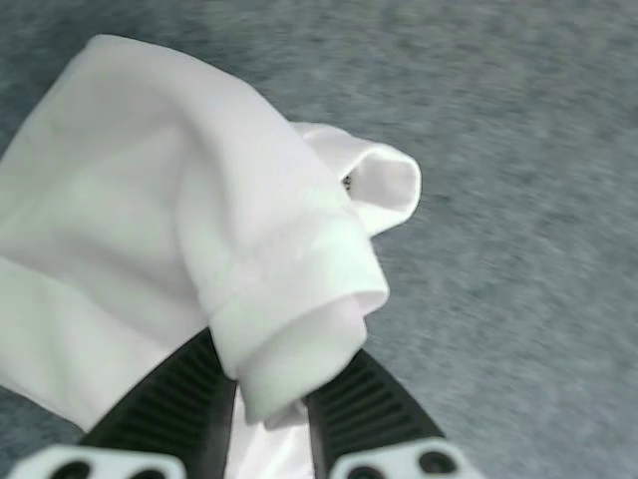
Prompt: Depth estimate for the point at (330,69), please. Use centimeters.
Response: 21.4 centimeters.

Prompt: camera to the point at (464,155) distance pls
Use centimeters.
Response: 22.1 centimeters.

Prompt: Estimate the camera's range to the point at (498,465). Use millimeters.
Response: 217 millimeters.

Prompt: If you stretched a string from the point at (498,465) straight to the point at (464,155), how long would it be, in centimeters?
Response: 15.0 centimeters.

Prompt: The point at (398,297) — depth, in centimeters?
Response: 21.5 centimeters.

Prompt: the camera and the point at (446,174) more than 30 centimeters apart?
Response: No.

